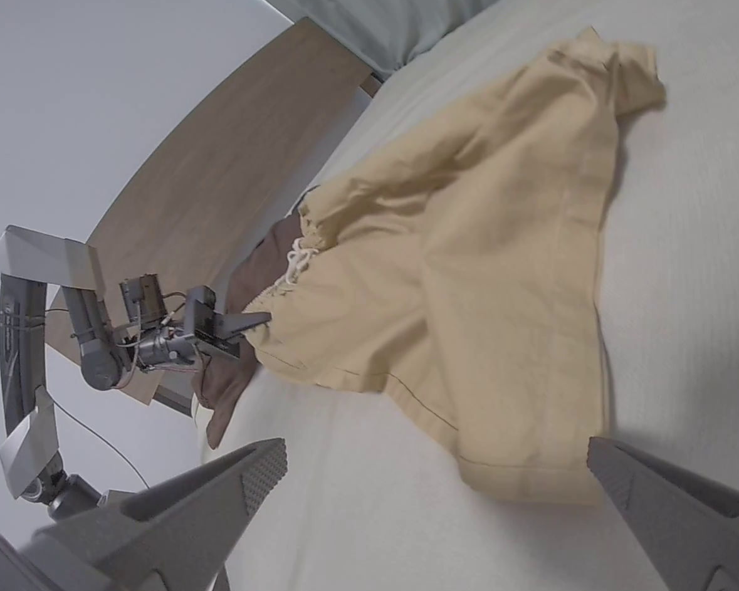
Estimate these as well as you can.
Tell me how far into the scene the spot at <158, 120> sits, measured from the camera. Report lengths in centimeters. 95.1
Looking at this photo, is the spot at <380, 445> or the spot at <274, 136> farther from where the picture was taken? spot at <274, 136>
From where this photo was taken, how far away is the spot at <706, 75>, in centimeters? 10.4
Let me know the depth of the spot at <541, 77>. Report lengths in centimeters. 13.4
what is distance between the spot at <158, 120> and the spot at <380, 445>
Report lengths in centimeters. 125.5
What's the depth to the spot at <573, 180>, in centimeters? 13.6
